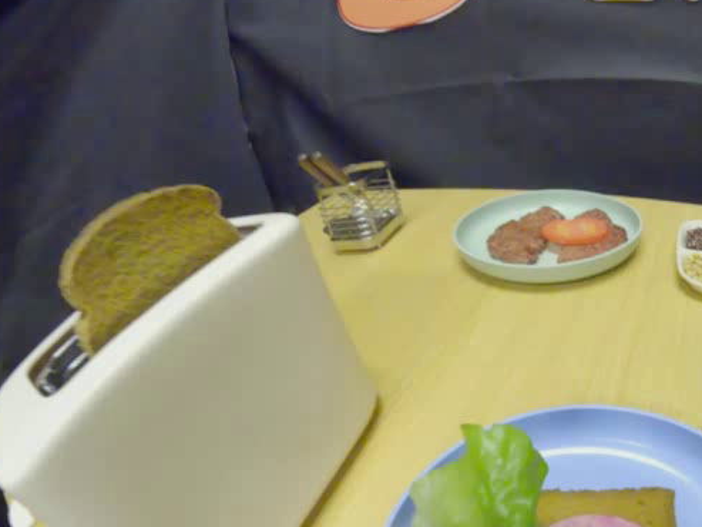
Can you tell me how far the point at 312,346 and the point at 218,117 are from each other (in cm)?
85.0

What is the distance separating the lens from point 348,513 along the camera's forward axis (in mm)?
229

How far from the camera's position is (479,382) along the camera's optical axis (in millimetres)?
299

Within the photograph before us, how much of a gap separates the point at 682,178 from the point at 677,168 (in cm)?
2.1

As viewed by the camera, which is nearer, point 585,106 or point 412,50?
point 585,106

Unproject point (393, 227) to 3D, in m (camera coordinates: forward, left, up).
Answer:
(0.599, -0.053, 0.053)

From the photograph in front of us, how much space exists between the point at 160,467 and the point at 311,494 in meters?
0.108

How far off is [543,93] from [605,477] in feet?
2.169

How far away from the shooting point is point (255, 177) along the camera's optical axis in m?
1.013

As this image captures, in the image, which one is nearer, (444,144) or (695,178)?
(695,178)

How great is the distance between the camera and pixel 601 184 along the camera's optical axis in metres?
0.651

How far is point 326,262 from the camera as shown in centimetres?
58.1

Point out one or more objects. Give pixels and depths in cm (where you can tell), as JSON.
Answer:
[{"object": "green lettuce leaf", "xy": [477, 503]}, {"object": "brown bread slice", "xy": [645, 509], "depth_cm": 14.8}, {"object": "pale green plate", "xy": [548, 235], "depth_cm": 44.2}, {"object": "white toaster", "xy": [192, 428], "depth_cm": 18.3}, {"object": "small wire holder", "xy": [358, 204]}]

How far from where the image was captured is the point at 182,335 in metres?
0.183

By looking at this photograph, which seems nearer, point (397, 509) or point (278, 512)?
point (397, 509)

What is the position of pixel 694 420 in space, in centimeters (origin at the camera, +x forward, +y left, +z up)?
(20.2, -20.2, -10.4)

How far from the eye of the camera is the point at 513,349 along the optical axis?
322 mm

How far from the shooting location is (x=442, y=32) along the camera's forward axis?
69.2cm
